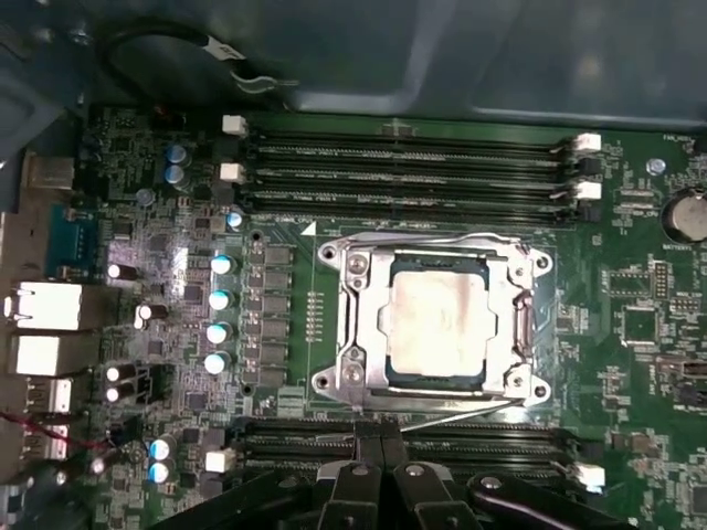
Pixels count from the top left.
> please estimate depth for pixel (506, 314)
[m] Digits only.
0.185
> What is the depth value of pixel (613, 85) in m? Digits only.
0.165
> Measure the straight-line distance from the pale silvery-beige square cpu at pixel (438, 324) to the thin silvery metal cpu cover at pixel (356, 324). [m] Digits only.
0.034
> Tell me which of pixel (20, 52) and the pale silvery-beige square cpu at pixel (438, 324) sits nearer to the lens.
pixel (20, 52)
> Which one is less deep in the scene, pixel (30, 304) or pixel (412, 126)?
pixel (30, 304)
